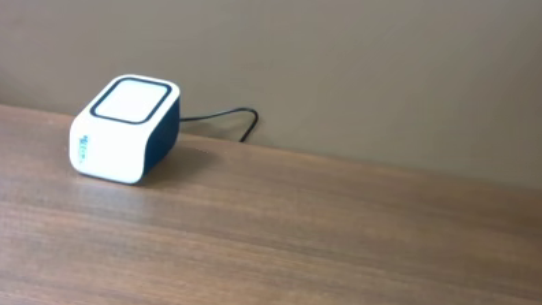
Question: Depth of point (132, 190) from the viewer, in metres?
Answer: That's 0.494 metres.

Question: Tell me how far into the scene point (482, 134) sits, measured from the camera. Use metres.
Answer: Approximately 0.583 metres.

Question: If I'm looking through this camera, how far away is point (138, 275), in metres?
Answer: It's roughly 0.370 metres from the lens.

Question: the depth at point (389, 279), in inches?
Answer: Point (389, 279) sits about 15.4 inches away.

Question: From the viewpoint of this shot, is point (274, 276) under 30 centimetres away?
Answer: no

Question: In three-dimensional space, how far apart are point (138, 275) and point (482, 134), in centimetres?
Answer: About 46.7 centimetres, straight-line.

